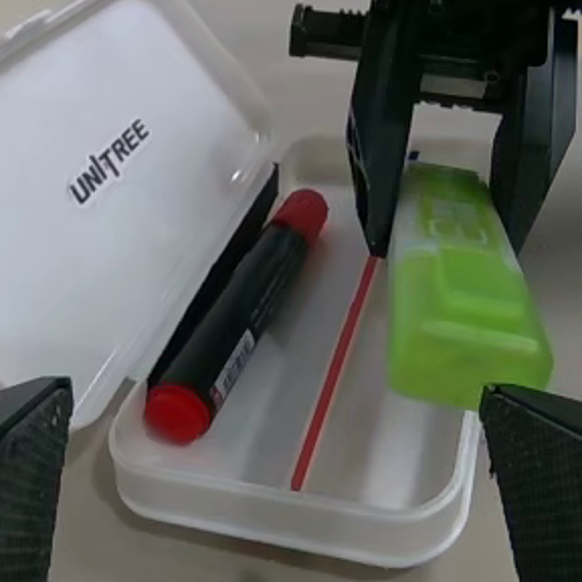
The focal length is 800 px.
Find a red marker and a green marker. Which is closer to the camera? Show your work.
Red marker: pixel (201, 374), depth ≈ 20.5 cm
Green marker: pixel (465, 332), depth ≈ 14.9 cm
Comparison: 14.9 < 20.5
Closer to the camera: green marker
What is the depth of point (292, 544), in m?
0.177
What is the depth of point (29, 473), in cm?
8.6
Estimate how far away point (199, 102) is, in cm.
28.5
